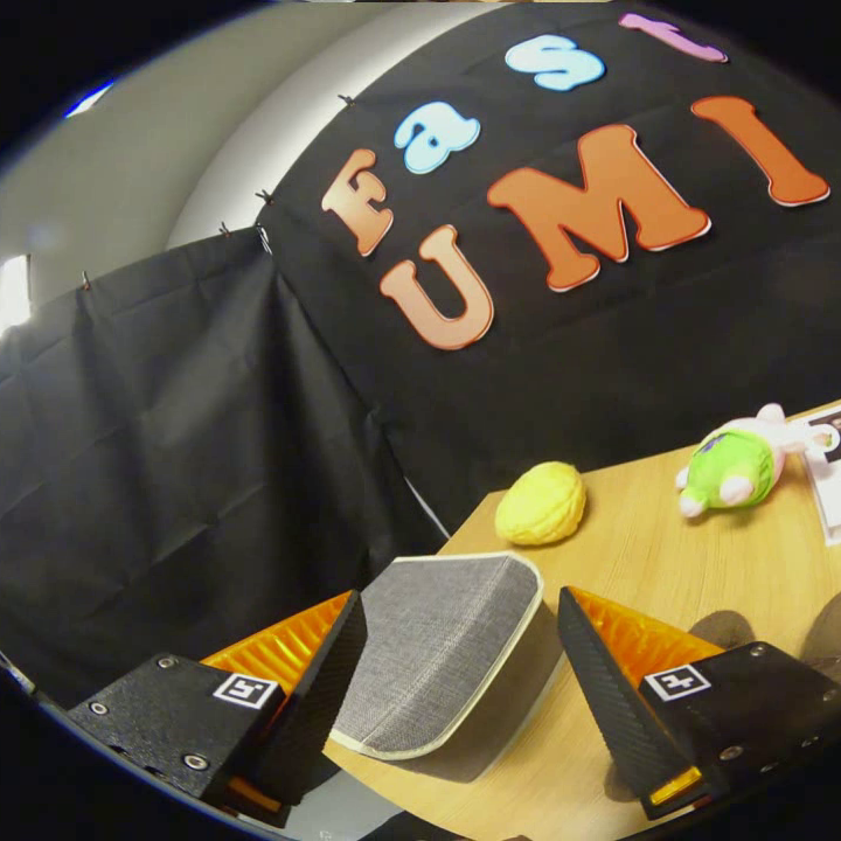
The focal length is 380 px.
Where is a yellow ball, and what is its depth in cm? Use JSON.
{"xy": [540, 509], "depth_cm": 58.0}
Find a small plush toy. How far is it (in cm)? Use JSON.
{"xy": [727, 480], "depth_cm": 36.4}
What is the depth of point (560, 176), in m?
0.565
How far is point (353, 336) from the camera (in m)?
1.121
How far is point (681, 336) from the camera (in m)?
0.610
